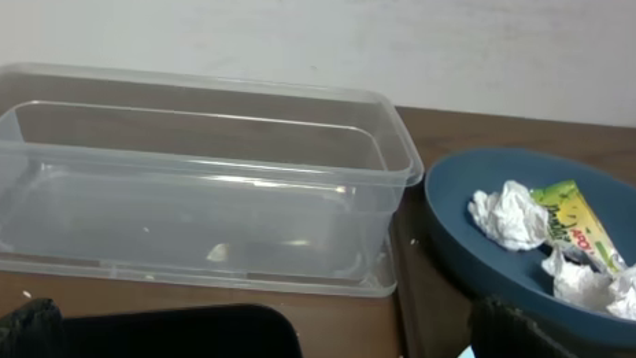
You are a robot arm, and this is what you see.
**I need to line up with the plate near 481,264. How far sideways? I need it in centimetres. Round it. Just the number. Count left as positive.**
-14

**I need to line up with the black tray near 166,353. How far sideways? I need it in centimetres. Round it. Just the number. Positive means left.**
5

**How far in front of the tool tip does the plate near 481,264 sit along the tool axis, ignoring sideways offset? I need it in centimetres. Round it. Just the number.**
16

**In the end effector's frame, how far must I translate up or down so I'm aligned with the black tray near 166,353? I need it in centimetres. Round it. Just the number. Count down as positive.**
13

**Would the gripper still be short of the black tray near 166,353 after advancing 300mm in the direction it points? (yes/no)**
No

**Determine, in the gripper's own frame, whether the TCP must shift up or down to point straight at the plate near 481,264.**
down

